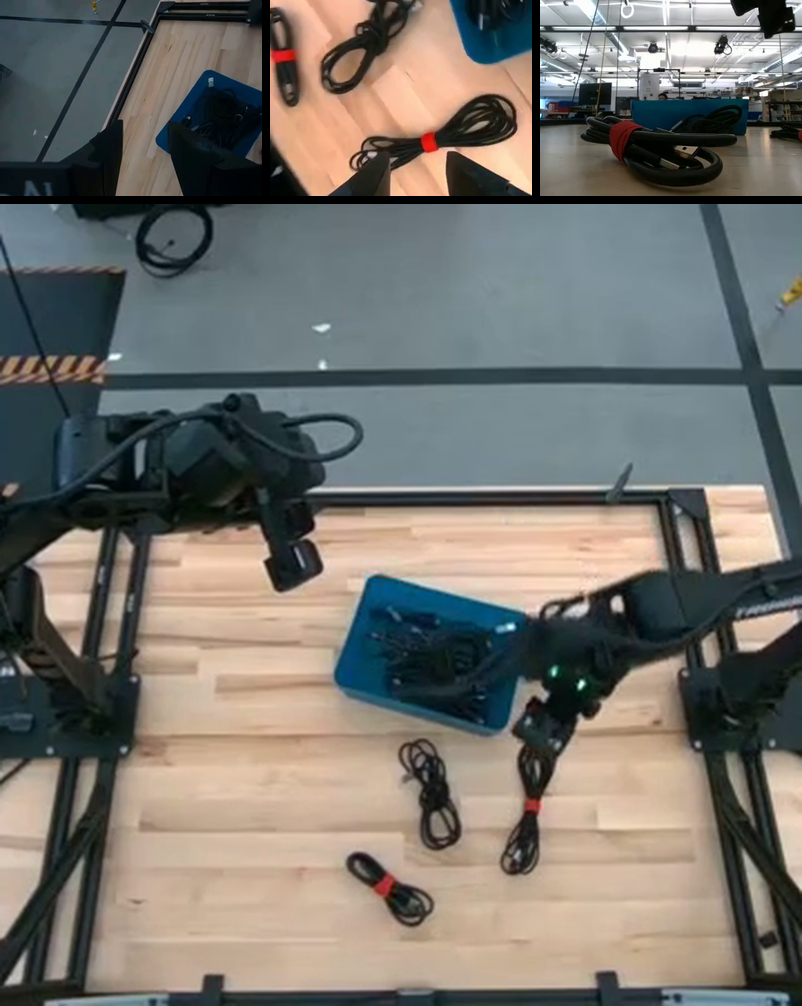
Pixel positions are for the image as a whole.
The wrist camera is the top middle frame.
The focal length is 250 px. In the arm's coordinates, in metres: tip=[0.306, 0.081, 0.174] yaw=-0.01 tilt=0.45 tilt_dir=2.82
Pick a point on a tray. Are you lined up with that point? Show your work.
Tray: pixel (500, 44)
Going straight down, the gripper lands at: (476, 100)
Gap right in the image: about 0.017 m
Gap up in the image: about 0.057 m
Image right, in the arm's axes = (cos(yaw), sin(yaw)) = (cos(-0.01), sin(-0.01)) = (1.000, -0.010)
Image up, in the arm's axes = (-sin(yaw), cos(yaw)) = (0.010, 1.000)
Move = gap right * image right + gap up * image up = 0.017 * (1.000, -0.010) + 0.057 * (0.010, 1.000) = (0.018, 0.057) m
New position = tip + move = (0.306, 0.081) + (0.018, 0.057) = (0.324, 0.138) m
Distance to move = sqrt(0.018^2 + 0.057^2) = 0.060 m
Lined up (within 0.02 m)? 0.060 >= 0.02, so no
